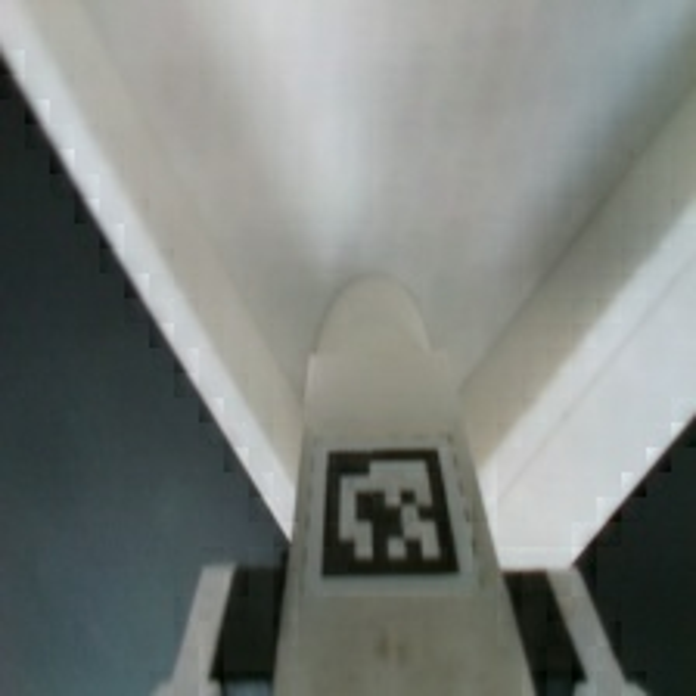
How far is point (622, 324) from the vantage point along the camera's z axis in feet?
0.365

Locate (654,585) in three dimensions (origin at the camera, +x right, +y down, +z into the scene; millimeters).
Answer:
(97, 44, 158)

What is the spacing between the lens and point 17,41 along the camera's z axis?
0.319ft

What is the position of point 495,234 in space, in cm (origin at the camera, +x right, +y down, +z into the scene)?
(3.9, -1.6, 13.3)

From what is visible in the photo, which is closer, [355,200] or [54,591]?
[355,200]

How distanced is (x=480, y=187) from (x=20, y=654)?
165 millimetres

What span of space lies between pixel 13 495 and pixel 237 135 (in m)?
0.094

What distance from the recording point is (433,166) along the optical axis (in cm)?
12.9

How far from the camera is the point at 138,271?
105 millimetres

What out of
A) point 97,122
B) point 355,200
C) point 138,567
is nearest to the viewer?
point 97,122

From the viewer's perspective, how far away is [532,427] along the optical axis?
0.115 metres

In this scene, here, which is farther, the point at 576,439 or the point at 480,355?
the point at 480,355

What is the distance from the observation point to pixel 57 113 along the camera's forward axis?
0.325ft

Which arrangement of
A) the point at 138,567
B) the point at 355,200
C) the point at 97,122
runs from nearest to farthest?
the point at 97,122 → the point at 355,200 → the point at 138,567

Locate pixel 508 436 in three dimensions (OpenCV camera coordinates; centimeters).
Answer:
(3.7, 1.2, 11.6)

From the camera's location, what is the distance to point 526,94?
126 mm

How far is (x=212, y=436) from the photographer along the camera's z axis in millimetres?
146

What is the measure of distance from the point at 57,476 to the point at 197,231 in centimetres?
6.5

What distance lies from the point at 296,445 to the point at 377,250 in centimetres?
3.7

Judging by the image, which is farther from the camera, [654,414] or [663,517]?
[663,517]

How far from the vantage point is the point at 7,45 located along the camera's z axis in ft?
0.317
